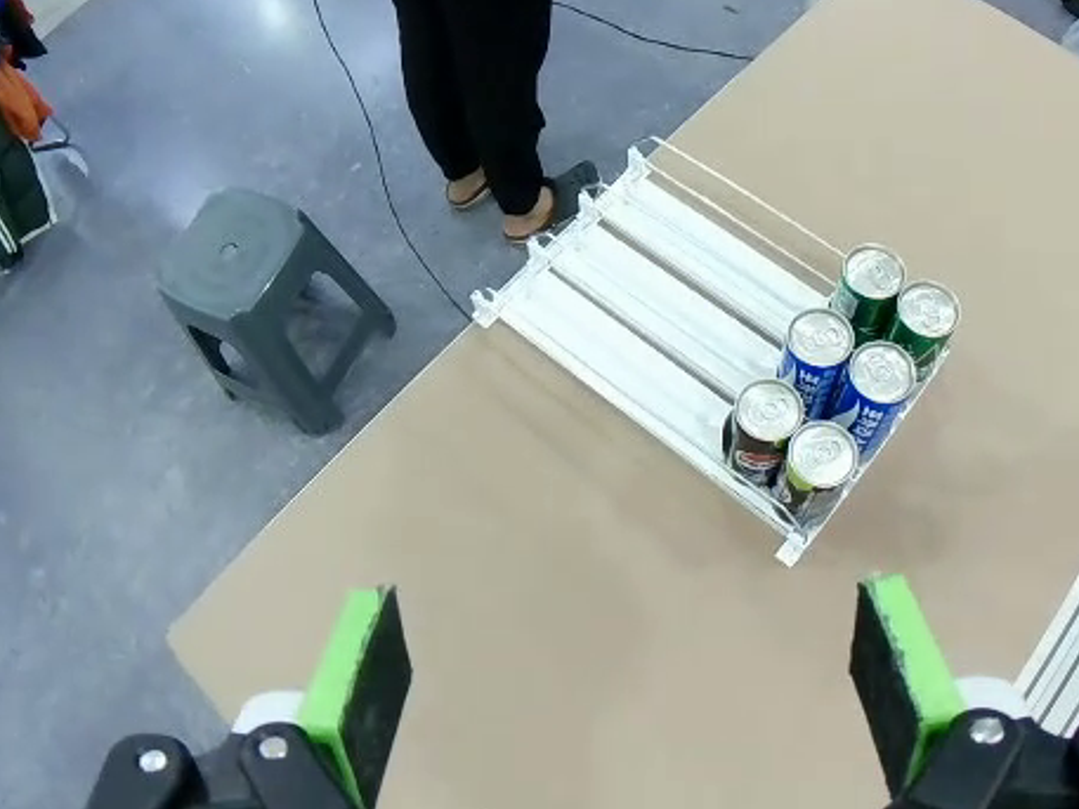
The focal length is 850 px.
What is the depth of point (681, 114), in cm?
212.6
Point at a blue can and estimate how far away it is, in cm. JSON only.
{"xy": [820, 340], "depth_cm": 62.9}
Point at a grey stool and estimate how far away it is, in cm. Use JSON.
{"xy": [237, 270], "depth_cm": 142.5}
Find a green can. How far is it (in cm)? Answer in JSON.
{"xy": [924, 326], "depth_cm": 63.0}
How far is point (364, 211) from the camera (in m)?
2.002
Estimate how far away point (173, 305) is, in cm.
142.7
